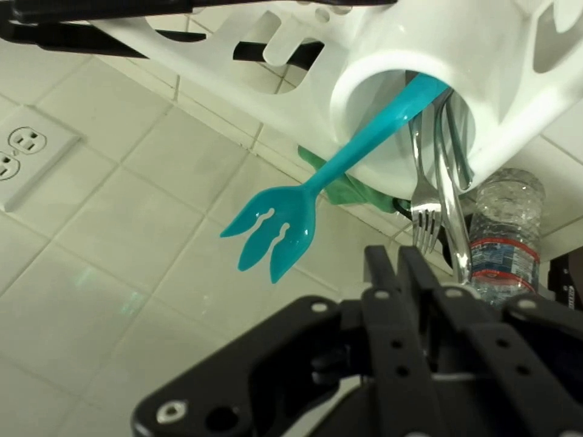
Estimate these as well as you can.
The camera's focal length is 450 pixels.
In this image, the depth of the silver spoon located at (440, 166) is roughly 13.0 inches.
The distance from the camera to the utensil cup located at (493, 61) is 11.2 inches.
In this image, the depth of the spot at pixel (566, 406) is roughly 2.9 inches.
From the lens, the spot at pixel (300, 126) is about 13.9 inches away.
The camera sees the spot at pixel (177, 289) at a depth of 19.0 inches.
